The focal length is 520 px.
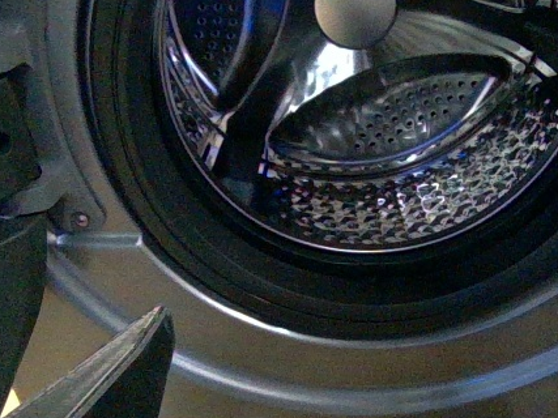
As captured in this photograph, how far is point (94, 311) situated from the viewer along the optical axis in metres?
0.404

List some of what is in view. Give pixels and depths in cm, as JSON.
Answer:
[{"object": "door hinge", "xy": [26, 106], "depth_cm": 32.4}]

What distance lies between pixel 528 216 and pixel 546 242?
0.039 m

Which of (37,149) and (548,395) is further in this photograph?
(548,395)

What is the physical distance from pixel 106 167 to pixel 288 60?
47.2cm

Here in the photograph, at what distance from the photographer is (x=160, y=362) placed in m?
0.096

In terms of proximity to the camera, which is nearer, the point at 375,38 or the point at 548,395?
the point at 548,395

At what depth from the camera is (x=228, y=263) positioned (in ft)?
1.329

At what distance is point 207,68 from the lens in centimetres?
78.1

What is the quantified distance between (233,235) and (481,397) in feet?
0.846

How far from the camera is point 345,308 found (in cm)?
42.5

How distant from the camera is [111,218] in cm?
37.3

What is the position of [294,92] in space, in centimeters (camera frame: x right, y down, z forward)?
(2.5, -17.4, 78.7)

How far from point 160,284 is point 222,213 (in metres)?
0.076

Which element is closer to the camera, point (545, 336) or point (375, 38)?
point (545, 336)

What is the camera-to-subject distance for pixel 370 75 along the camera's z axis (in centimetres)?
77.9

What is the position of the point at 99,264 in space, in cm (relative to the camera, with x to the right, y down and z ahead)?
(-12.9, 4.1, 39.0)

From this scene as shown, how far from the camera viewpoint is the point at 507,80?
0.726 m
